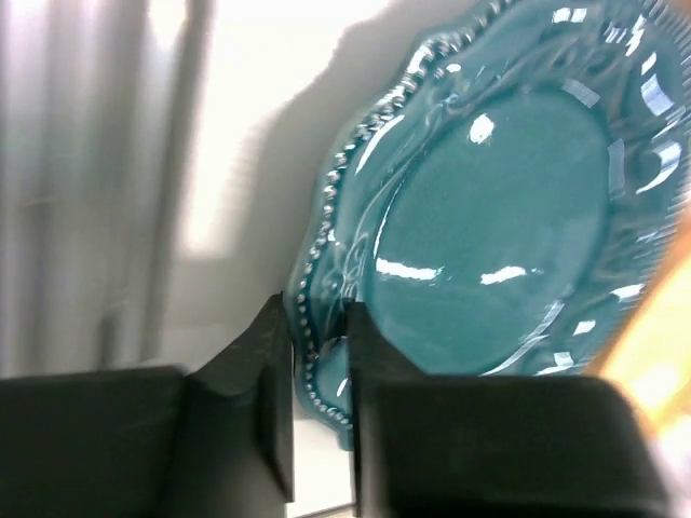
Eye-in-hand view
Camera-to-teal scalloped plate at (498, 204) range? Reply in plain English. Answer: Seen from the camera, the teal scalloped plate lies at a depth of 16.3 centimeters.
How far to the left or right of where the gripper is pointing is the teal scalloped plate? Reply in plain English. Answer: The lateral offset of the teal scalloped plate from the gripper fingertips is 6.4 centimeters to the right.
